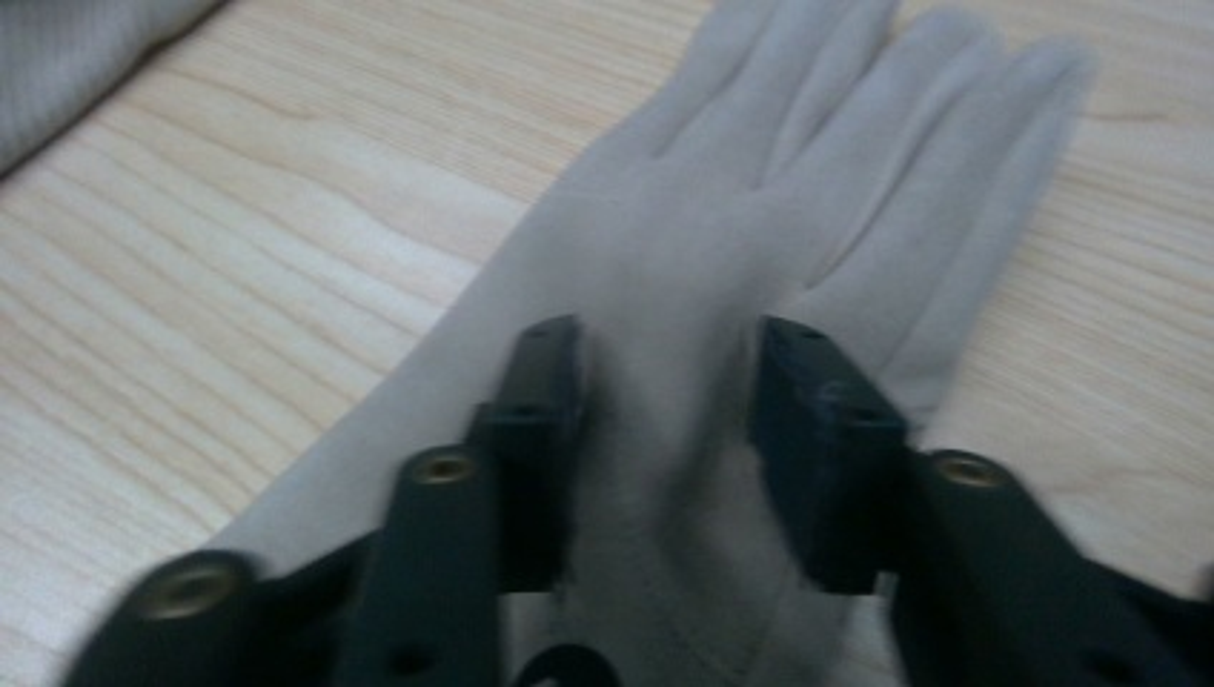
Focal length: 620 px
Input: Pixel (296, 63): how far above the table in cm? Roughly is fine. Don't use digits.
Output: zero centimetres
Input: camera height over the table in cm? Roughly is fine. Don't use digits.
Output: eleven centimetres
